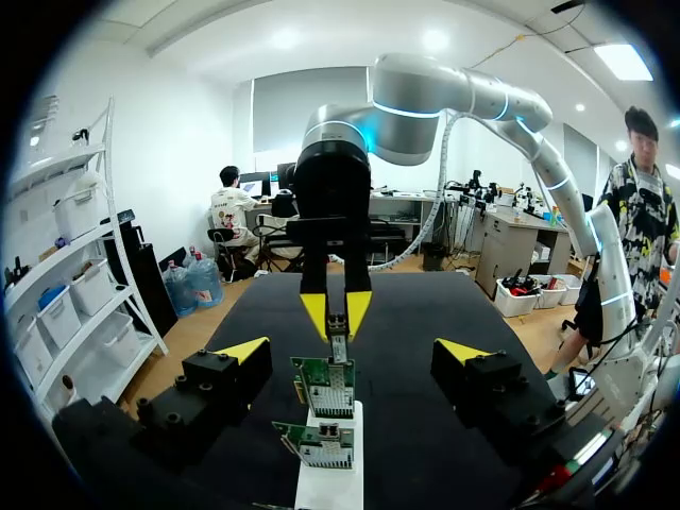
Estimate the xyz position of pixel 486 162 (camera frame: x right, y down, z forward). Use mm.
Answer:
(1907, -1379, 2516)

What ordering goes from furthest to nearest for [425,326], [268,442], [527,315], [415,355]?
[527,315] → [425,326] → [415,355] → [268,442]

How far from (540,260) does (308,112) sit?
10.767ft

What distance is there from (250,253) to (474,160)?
10.210 ft

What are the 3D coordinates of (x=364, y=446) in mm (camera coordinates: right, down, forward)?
(19, 252, 223)

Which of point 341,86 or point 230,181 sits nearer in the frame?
point 230,181

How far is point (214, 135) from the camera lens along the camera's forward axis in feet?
7.34

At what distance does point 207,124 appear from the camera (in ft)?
6.70

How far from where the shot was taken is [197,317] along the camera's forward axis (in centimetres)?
156.5

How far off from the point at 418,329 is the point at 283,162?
9.926ft

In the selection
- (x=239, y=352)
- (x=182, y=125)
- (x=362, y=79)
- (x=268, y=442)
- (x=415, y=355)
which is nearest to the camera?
(x=239, y=352)

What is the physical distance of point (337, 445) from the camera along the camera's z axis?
5.37 inches

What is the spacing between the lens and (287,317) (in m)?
0.49

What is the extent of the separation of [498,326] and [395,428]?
0.34 m

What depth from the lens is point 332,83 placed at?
7.597ft

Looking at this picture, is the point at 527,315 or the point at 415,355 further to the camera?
the point at 527,315

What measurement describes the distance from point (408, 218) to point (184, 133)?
2943 millimetres

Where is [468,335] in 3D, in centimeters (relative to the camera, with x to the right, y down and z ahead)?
(25.2, 16.2, 41.5)

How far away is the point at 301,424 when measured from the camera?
0.26 metres

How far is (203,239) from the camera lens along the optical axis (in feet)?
7.73

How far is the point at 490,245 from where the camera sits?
1791 millimetres

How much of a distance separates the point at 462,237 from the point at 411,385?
2.72m
